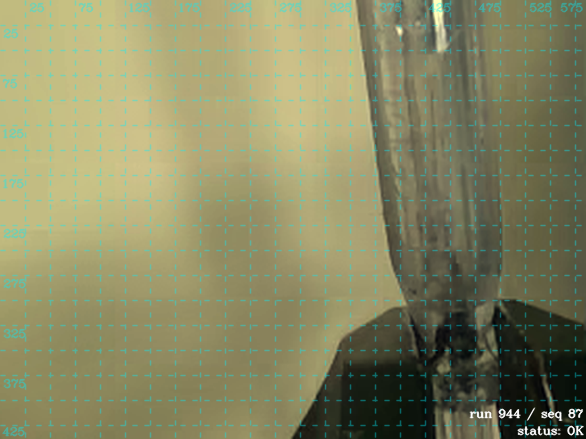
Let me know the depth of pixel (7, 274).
11.1 cm
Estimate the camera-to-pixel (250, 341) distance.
11.9 cm
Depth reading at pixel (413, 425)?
6.9 cm
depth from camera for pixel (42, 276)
11.2 cm
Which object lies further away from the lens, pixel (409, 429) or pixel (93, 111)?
pixel (93, 111)
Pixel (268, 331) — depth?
11.9 cm
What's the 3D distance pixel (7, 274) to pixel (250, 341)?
3.3 cm
